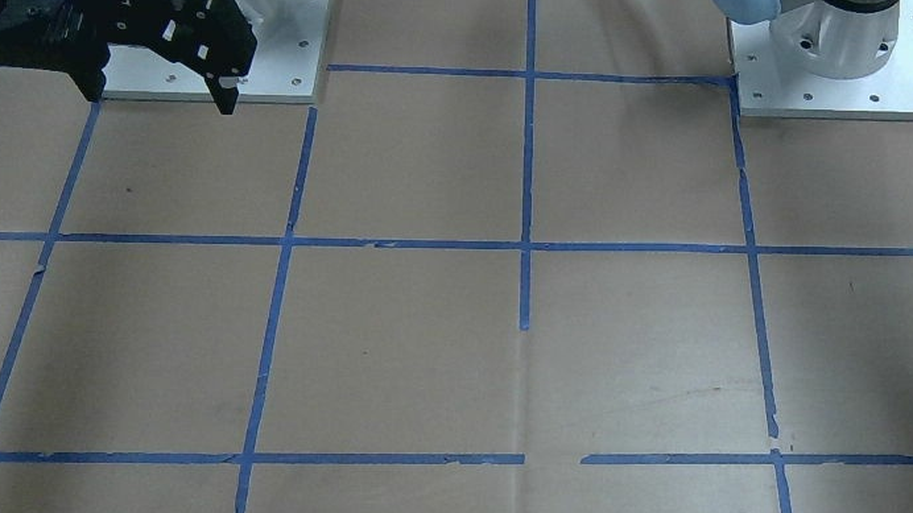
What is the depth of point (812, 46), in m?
1.084
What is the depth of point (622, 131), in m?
1.050
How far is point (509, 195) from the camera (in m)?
1.001
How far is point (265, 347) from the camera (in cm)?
89.9
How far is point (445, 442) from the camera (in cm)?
85.8
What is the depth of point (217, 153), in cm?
101.5
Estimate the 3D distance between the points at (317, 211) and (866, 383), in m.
0.596
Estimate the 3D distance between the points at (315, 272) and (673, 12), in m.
0.551
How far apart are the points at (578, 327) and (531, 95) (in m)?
0.318
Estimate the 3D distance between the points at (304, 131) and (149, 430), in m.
0.375
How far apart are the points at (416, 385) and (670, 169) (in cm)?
37.6
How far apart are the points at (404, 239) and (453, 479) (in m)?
0.275
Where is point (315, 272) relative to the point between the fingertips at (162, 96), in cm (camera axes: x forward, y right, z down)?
31.2, 1.0, 10.3
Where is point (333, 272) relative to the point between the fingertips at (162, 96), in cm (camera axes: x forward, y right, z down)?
31.5, 2.7, 10.3
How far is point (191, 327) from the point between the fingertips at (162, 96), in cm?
33.5
